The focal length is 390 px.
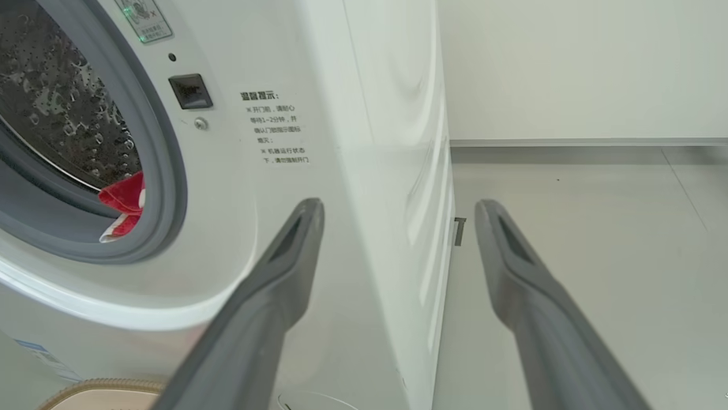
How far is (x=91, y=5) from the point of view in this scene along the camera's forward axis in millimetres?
222

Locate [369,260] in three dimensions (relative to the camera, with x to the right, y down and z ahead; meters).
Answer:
(0.003, 0.037, 0.270)

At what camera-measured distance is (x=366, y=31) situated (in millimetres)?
260

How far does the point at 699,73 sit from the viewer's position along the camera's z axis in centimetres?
67.1

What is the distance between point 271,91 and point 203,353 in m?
0.163

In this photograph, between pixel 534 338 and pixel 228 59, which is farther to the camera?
pixel 228 59

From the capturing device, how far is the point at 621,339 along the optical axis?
0.534 m

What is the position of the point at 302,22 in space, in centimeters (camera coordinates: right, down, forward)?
(-2.9, -8.6, 18.1)

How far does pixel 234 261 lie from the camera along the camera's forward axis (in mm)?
331

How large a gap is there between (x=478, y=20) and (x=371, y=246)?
0.633 metres

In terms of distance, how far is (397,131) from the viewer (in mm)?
337

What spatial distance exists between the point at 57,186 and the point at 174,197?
0.248 meters

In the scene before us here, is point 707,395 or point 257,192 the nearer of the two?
point 257,192

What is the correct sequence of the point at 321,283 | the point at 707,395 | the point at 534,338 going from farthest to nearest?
the point at 707,395 > the point at 321,283 > the point at 534,338

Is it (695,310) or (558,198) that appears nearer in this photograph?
(695,310)

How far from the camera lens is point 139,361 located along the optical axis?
0.475m

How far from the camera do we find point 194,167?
279 millimetres

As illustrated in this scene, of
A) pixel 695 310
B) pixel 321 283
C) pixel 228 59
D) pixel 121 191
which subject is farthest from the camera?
pixel 695 310

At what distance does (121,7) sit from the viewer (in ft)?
0.712

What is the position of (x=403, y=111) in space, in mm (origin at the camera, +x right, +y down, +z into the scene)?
(35, -88, 356)

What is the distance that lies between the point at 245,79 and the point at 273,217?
0.093 metres

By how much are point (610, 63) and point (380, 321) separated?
70.2cm

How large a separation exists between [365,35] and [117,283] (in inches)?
14.26
